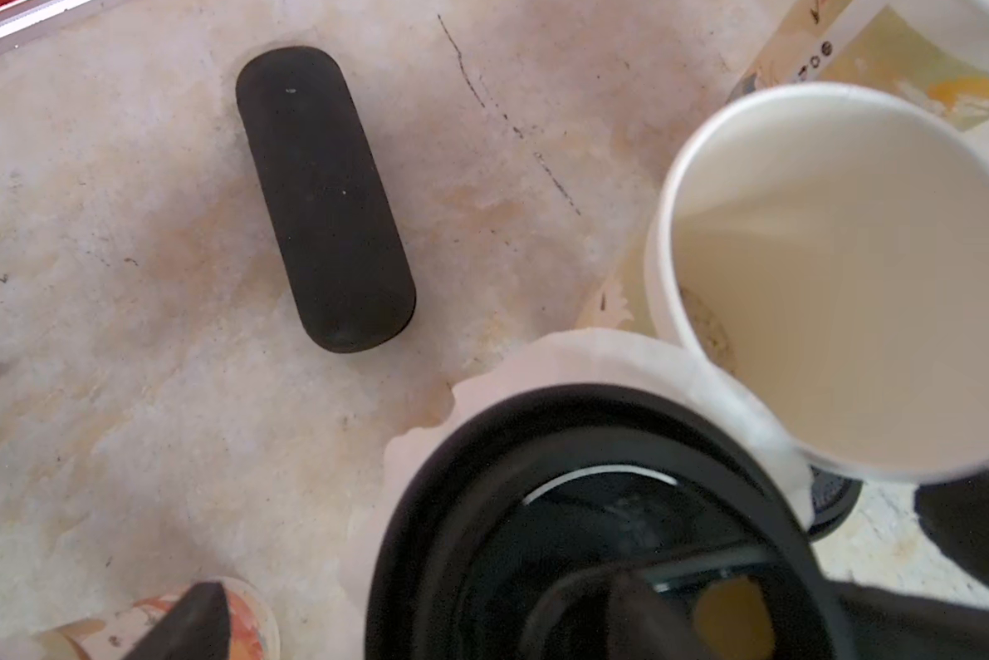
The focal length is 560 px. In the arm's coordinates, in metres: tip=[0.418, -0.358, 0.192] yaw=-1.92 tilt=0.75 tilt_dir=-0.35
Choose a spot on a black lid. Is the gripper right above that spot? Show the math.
Black lid: pixel (585, 485)
Where the gripper would land: (414, 611)
Gap right in the picture ~ 0.030 m
Gap up in the picture ~ 0.019 m
Picture right, in the arm's axes = (cos(yaw), sin(yaw)) = (cos(-1.92), sin(-1.92)) = (-0.342, -0.940)
Picture up, in the arm's axes = (-sin(yaw), cos(yaw)) = (0.940, -0.342)
Move = gap right * picture right + gap up * picture up = 0.030 * (-0.342, -0.940) + 0.019 * (0.940, -0.342) = (0.008, -0.035) m
Goal = tip + move = (0.418, -0.358) + (0.008, -0.035) = (0.426, -0.393) m
Distance to move = sqrt(0.008**2 + (-0.035)**2) = 0.036 m
Lined up (within 0.02 m)? 0.036 >= 0.02, so no
